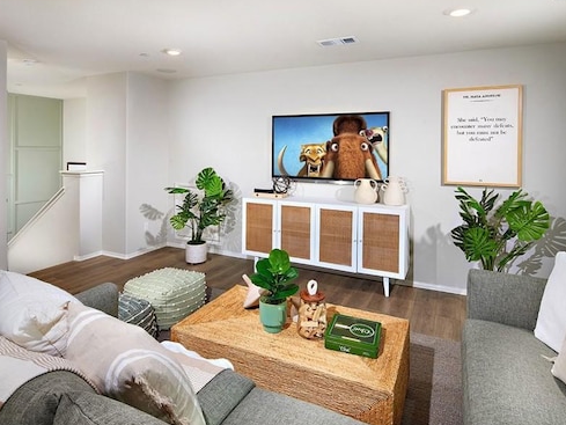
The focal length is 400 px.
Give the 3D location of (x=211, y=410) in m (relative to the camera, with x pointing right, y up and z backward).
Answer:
(-0.22, -0.62, -1.23)

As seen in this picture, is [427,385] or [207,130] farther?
[207,130]

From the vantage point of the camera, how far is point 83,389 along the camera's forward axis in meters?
0.82

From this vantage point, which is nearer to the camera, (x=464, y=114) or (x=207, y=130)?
(x=464, y=114)

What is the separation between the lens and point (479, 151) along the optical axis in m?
3.74

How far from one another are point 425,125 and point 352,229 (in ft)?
4.14

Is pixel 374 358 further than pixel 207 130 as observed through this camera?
No

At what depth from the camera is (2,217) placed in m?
3.63

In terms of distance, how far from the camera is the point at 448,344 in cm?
279

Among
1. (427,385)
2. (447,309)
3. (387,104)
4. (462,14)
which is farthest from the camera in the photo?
(387,104)

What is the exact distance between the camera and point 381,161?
4.16 m

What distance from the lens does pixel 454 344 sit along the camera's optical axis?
279 centimetres

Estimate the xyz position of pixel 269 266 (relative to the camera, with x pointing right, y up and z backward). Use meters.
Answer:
(-0.07, -0.28, -2.03)

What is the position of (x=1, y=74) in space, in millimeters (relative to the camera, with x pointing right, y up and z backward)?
(-2501, 1224, -3506)

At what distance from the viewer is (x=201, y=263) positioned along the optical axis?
4869 mm

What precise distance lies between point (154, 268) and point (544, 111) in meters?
4.25

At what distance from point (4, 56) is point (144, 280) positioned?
2.42m

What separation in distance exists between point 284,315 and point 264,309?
0.11 meters

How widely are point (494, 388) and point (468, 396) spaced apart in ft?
0.34

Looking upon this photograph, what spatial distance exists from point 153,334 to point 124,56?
2869 millimetres

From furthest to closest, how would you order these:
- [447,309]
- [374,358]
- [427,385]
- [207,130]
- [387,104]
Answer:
[207,130] > [387,104] > [447,309] > [427,385] > [374,358]

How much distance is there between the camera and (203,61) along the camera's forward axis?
431 centimetres

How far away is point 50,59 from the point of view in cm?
414
